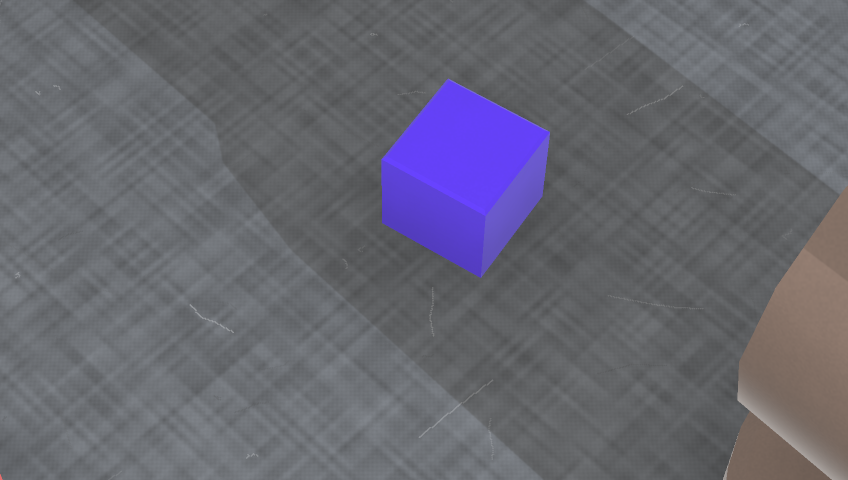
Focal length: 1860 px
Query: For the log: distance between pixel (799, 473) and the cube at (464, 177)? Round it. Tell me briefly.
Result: They're about 12 centimeters apart.
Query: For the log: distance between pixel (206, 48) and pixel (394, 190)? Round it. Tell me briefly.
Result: They're about 9 centimeters apart.
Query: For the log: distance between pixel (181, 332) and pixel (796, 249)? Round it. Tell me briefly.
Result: They're about 17 centimeters apart.
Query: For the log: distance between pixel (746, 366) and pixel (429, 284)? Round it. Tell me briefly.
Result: They're about 15 centimeters apart.
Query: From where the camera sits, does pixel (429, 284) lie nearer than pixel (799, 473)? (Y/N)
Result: N
